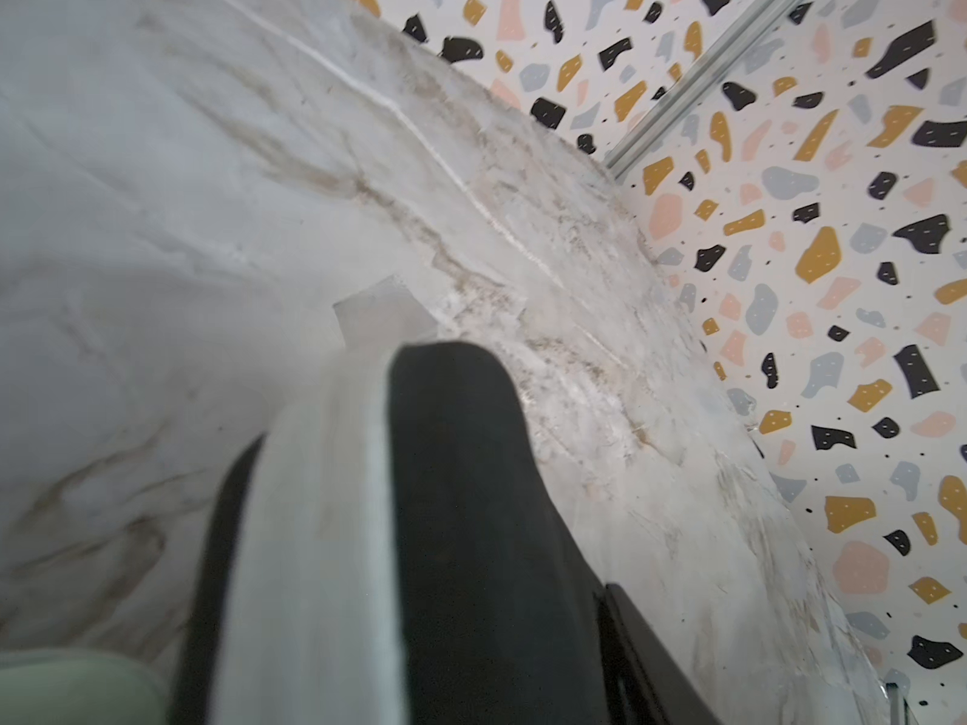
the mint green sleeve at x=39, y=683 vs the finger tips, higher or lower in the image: lower
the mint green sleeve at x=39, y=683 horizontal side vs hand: left
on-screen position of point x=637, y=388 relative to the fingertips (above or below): above
